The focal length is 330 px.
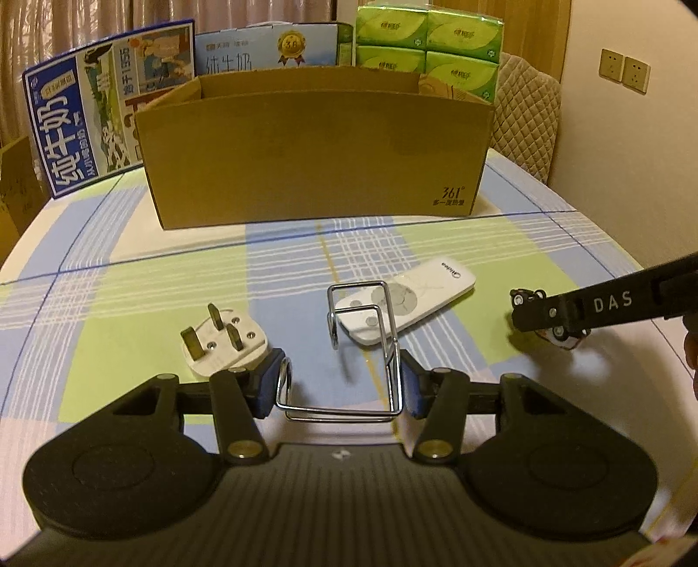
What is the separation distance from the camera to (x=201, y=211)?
28.9cm

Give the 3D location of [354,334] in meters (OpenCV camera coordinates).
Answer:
(0.008, 0.035, 0.198)

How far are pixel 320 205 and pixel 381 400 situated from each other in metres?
0.194

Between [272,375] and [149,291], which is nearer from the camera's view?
[272,375]

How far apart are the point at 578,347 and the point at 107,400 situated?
0.336 meters

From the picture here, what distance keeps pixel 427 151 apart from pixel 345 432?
0.242 metres

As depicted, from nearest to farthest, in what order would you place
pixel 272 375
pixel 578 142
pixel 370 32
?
pixel 272 375 < pixel 370 32 < pixel 578 142

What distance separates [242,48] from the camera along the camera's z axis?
0.406 meters

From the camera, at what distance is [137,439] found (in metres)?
0.055

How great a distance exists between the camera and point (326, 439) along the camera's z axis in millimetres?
156

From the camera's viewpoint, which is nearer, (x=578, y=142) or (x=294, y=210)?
(x=294, y=210)

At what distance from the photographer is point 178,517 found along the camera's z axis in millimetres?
38

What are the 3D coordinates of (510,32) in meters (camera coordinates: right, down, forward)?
(0.432, -0.623, 0.568)

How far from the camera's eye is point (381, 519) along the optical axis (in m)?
0.042

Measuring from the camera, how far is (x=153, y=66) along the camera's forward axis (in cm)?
33.6

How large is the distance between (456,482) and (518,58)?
89.8cm

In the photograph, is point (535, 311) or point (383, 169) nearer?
point (535, 311)

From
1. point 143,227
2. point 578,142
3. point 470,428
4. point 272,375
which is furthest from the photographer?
point 578,142

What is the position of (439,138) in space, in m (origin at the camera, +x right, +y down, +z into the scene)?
(0.090, -0.125, 0.269)

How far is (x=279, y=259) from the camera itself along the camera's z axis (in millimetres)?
270

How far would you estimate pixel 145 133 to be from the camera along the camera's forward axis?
0.226 meters

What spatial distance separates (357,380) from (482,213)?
0.842ft

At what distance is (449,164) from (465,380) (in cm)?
24.9
